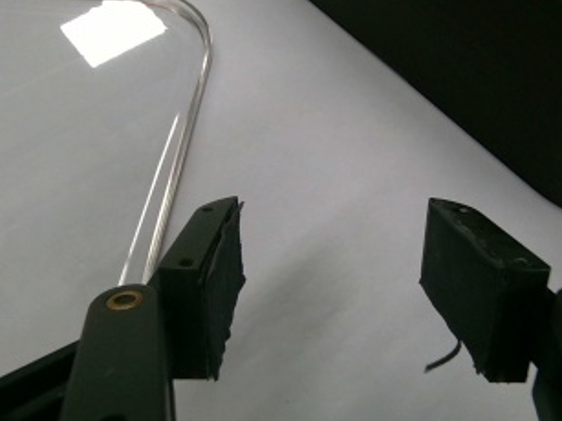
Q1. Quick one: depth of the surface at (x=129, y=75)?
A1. 18.4 centimeters

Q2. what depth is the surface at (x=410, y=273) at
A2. 14.2 centimeters

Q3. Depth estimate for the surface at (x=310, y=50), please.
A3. 19.0 centimeters

